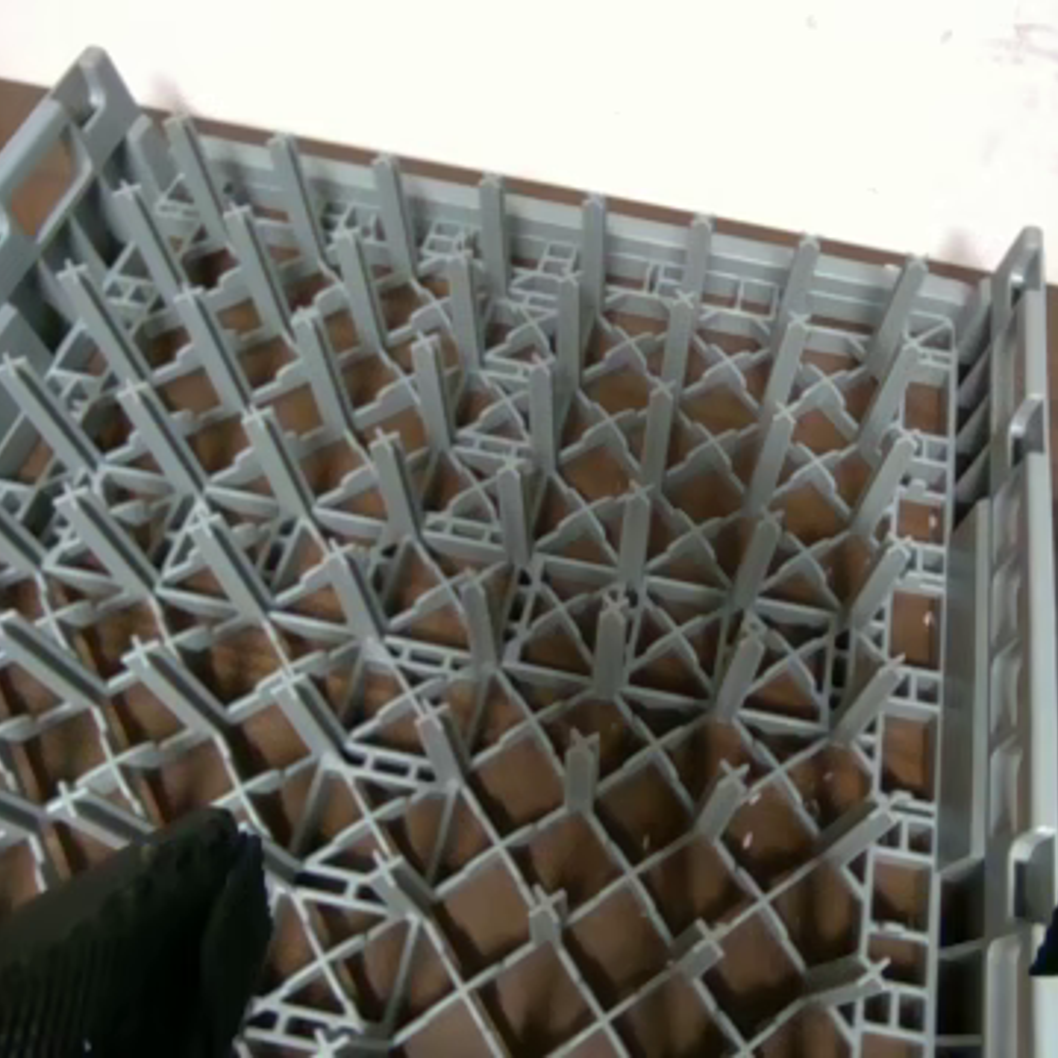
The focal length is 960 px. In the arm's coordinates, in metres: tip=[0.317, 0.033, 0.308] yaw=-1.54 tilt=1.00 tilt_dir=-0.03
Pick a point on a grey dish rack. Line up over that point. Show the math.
Grey dish rack: at (442, 518)
Where the gripper would land: (572, 1042)
Gap right in the image ≈ -0.073 m
Gap up in the image ≈ 0.221 m
Image right, in the arm's axes = (cos(yaw), sin(yaw)) = (cos(-1.54), sin(-1.54)) = (0.031, -1.000)
Image up, in the arm's axes = (-sin(yaw), cos(yaw)) = (1.000, 0.031)
Move = gap right * image right + gap up * image up = -0.073 * (0.031, -1.000) + 0.221 * (1.000, 0.031) = (0.219, 0.080) m
New position = tip + move = (0.317, 0.033) + (0.219, 0.080) = (0.536, 0.113) m
Distance to move = sqrt(0.219^2 + 0.080^2) = 0.233 m
Lined up already (within 0.02 m)? 0.233 >= 0.02, so no
